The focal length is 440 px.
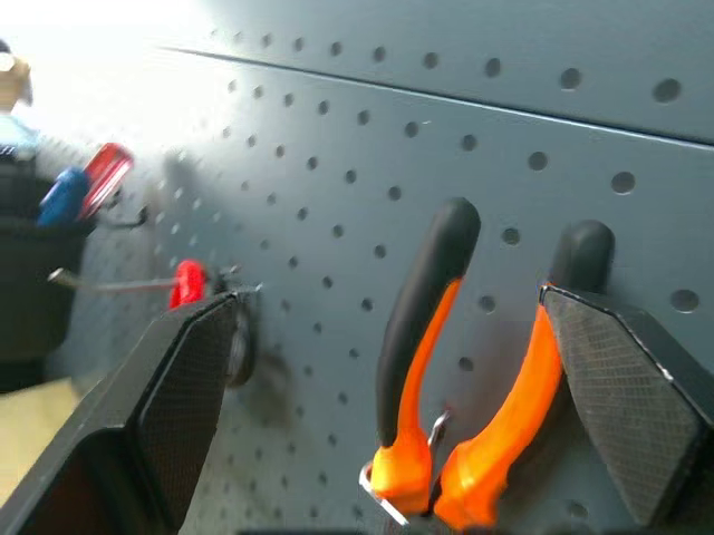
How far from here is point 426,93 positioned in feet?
0.524

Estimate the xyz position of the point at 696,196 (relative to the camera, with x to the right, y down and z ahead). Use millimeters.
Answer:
(87, -18, 110)

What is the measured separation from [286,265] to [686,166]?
0.160m

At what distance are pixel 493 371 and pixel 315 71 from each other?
0.148m

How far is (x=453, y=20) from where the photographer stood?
0.492 feet

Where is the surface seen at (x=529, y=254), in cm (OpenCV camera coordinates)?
(5.5, -0.4, 13.6)

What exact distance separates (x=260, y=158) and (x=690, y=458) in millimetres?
206

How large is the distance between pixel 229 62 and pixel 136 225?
0.156 metres

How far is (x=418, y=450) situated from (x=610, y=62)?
0.406 feet

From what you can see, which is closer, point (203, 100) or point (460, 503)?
point (460, 503)

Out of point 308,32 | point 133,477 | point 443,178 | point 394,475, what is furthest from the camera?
point 308,32

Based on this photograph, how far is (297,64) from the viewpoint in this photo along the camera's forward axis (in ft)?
0.676

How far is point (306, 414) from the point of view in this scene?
0.214 metres

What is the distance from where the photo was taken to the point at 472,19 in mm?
146

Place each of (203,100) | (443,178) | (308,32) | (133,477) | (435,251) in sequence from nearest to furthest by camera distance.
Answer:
(133,477)
(435,251)
(443,178)
(308,32)
(203,100)

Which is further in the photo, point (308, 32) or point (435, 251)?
point (308, 32)

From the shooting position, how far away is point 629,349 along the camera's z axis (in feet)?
0.239

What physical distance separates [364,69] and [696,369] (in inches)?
6.14

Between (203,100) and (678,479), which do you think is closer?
(678,479)

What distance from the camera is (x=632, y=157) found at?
118 mm

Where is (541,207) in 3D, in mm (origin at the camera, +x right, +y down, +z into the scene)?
(58, -18, 133)

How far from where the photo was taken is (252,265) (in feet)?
0.769

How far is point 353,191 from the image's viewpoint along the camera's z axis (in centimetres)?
18.4
